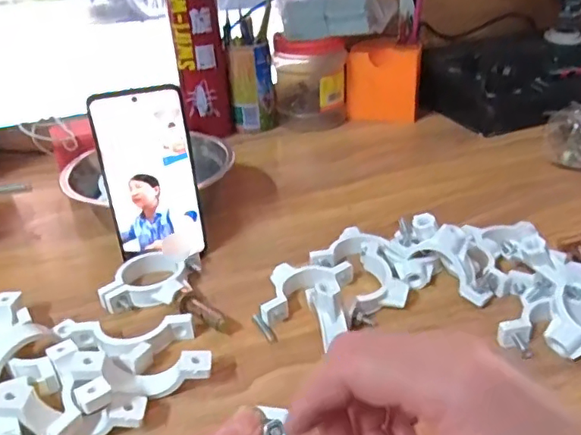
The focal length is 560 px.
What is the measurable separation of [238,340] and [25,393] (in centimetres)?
14.6

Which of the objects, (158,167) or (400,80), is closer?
(158,167)

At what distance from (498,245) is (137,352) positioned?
1.014ft

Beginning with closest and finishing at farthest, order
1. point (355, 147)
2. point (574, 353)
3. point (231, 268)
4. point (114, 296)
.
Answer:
point (574, 353)
point (114, 296)
point (231, 268)
point (355, 147)

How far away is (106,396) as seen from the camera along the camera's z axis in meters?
0.34

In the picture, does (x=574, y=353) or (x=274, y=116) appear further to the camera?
(x=274, y=116)

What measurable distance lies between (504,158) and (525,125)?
0.298 feet

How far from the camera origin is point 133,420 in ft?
1.11

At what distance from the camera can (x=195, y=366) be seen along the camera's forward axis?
37.0 centimetres

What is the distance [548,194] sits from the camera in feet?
1.93

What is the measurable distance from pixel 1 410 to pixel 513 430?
0.29 metres

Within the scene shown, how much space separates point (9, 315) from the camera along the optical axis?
1.420 feet

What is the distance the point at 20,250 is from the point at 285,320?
0.981 feet

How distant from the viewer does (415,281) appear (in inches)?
18.05

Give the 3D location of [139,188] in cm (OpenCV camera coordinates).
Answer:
(-12.9, -2.5, 47.9)

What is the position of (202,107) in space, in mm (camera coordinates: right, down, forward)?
(-117, -146, 738)

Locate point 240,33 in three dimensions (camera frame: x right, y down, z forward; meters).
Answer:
(-0.067, -0.248, 0.754)

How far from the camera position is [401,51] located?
0.77 meters

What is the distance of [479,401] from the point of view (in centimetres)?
18.1

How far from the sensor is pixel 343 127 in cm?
80.0

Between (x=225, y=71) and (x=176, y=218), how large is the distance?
0.31 m

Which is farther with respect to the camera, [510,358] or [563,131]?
[563,131]

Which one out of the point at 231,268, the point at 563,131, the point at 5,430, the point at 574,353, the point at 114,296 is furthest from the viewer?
the point at 563,131
